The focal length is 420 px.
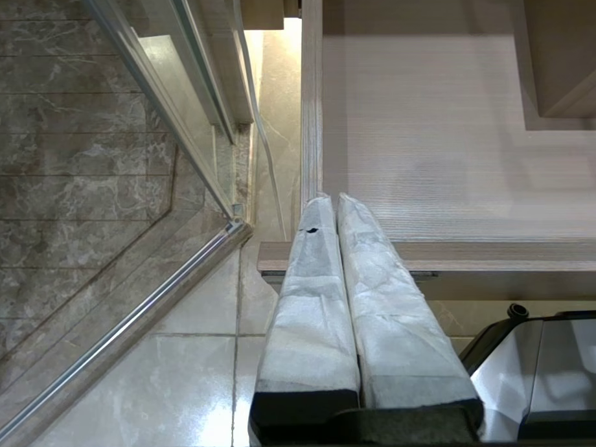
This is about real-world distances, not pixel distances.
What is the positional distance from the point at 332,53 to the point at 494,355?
14.14 inches

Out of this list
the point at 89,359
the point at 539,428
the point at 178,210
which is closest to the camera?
the point at 539,428

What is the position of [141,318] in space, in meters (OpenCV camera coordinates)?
(-0.225, 0.135, 0.586)

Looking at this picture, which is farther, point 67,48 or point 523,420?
point 67,48

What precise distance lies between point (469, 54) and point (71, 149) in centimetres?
59.7

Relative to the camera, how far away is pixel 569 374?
0.404 m

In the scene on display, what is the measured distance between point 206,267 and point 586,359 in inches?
18.72

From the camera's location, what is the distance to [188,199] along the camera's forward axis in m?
0.656

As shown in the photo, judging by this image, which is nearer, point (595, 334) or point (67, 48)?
point (595, 334)

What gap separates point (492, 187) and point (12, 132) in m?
0.717

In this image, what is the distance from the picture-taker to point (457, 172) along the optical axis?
1.442 feet

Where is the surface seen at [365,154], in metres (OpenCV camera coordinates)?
(0.067, -0.072, 0.445)

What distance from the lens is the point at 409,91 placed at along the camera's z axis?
46.3cm

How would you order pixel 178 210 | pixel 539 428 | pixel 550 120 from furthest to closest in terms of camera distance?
pixel 178 210
pixel 550 120
pixel 539 428

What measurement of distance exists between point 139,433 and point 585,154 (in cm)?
64.7

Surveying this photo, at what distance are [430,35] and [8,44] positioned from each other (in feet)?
2.285

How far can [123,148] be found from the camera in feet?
2.227

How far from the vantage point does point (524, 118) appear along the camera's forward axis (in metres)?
0.454

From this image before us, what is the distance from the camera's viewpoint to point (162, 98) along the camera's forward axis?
1.019ft

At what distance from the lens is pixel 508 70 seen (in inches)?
18.39

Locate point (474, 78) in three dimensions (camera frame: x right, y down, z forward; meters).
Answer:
(0.190, -0.158, 0.465)

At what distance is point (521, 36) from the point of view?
1.557 feet

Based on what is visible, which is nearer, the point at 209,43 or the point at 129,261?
the point at 209,43
